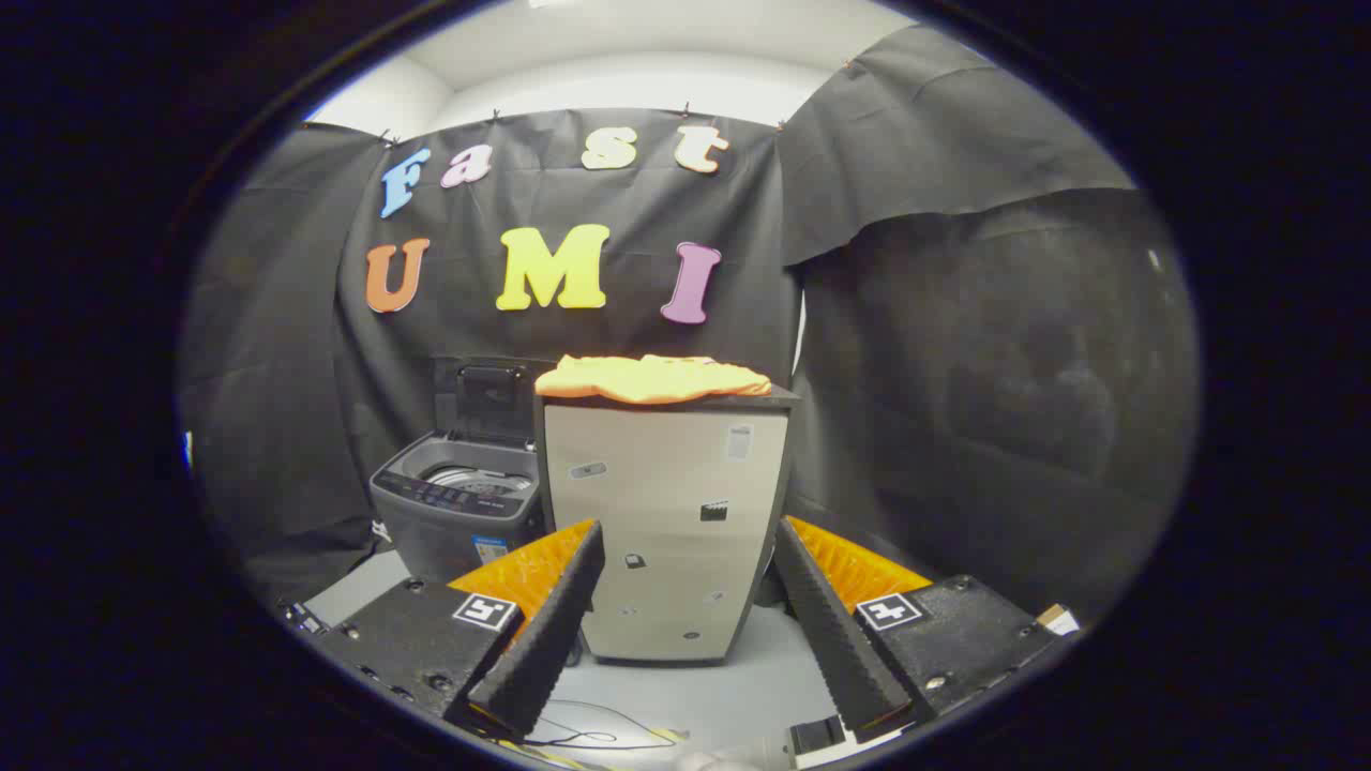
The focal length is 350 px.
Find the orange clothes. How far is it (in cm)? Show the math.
Location: (653, 378)
Opposite edges: (537, 380), (769, 380)
Size in the image = 769 - 537 = 232 px
Real size ~ 34.1 cm
Distance from the camera = focal length * real size / size in the image = 350 * 34.1 / 232 = 51.4 cm
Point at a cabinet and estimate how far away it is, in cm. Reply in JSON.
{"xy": [663, 513], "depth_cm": 47.8}
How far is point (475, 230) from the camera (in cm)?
86.6
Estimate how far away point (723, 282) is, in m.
1.04
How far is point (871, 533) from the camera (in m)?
0.67
